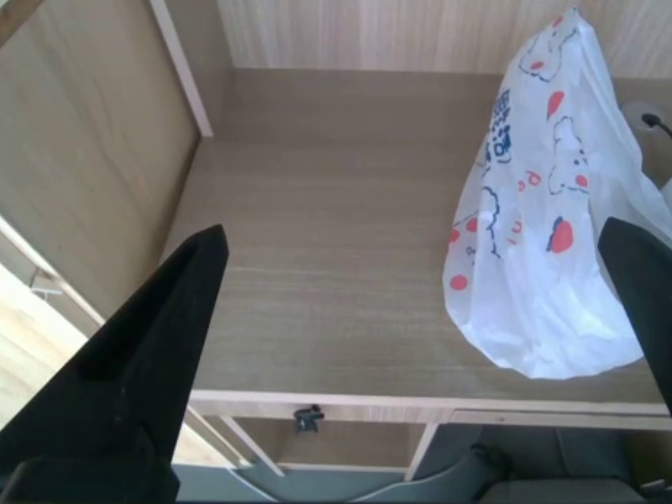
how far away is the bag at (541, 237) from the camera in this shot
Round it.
It's 37 cm away.
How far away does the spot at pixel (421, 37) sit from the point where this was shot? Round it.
The spot at pixel (421, 37) sits about 62 cm away.
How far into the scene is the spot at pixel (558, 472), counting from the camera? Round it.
It's about 99 cm away.
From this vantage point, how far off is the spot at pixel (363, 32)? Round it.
Maybe 62 cm.
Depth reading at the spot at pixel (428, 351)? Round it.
The depth is 44 cm.
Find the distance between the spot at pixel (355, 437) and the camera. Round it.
That's 95 cm.
